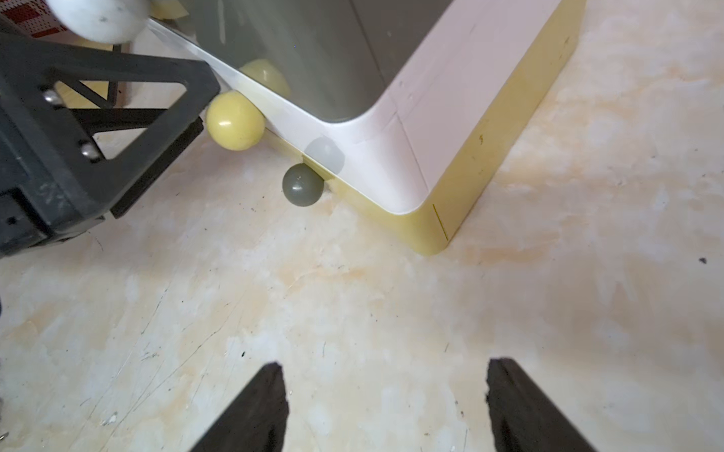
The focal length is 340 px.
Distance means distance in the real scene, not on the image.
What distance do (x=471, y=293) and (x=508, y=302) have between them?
2.2 centimetres

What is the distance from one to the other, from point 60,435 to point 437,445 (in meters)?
0.294

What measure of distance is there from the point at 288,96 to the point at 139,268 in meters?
0.288

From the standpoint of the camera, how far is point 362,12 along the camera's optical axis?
0.080 metres

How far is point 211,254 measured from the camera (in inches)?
11.82

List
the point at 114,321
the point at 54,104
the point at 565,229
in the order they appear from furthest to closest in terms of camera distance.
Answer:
the point at 114,321 → the point at 565,229 → the point at 54,104

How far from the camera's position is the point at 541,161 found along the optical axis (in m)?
0.222

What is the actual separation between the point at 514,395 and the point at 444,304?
0.428ft

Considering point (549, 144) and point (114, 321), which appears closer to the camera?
point (549, 144)

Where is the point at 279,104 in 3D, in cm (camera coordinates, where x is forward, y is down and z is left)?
(12.9, -4.4, 3.1)

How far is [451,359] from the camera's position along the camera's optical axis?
207 millimetres

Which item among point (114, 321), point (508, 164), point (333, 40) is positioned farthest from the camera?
point (114, 321)

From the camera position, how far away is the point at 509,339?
0.198 m

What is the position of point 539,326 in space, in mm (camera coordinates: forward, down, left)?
(195, 53, -103)

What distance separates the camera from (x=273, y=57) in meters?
0.089

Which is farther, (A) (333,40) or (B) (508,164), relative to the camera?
(B) (508,164)

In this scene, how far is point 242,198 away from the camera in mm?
309

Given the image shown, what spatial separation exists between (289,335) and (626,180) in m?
0.242

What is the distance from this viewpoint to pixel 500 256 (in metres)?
0.214

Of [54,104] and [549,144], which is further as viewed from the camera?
[549,144]

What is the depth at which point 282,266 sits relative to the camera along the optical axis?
10.66 inches

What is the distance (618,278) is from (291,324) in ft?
0.688

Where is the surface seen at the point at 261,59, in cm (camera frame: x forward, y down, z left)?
(9.7, -4.6, 2.9)
